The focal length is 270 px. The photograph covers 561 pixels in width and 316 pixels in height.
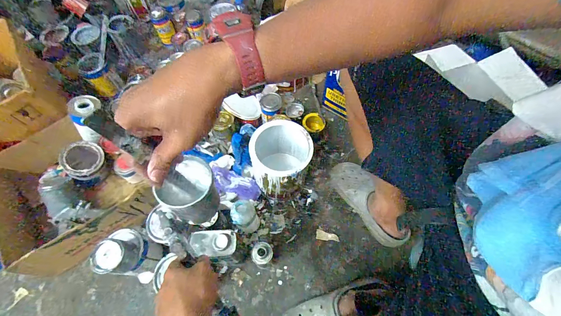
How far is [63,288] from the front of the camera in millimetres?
746

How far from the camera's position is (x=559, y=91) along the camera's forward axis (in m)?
0.222

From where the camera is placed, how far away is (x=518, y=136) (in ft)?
0.985

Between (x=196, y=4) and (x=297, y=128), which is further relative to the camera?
(x=196, y=4)

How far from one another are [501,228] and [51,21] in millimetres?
1483

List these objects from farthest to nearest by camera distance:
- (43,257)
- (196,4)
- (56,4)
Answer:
(196,4) > (56,4) > (43,257)

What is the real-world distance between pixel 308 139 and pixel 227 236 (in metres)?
0.319

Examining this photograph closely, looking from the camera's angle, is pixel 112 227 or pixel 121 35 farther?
pixel 121 35

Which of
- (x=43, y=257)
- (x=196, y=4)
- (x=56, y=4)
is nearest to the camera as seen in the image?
(x=43, y=257)

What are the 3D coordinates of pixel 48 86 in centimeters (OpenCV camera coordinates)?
(-66.0, -20.3, 76.7)

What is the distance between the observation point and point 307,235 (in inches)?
31.44

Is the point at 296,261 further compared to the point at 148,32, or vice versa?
the point at 148,32

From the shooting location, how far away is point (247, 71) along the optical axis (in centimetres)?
23.9

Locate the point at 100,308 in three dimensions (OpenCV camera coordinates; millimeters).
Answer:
(-477, 399, 714)

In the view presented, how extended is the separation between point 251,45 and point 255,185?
60.8cm

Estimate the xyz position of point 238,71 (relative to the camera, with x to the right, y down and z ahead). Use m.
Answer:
(-0.037, -0.076, 0.237)

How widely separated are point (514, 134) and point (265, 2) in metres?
0.985

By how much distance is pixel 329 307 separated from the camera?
25.29 inches

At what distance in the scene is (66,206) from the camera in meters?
0.737

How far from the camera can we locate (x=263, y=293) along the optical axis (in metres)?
0.720

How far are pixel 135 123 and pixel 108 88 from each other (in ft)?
2.992

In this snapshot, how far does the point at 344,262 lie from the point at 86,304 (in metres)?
0.700

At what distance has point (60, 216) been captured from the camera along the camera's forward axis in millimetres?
738
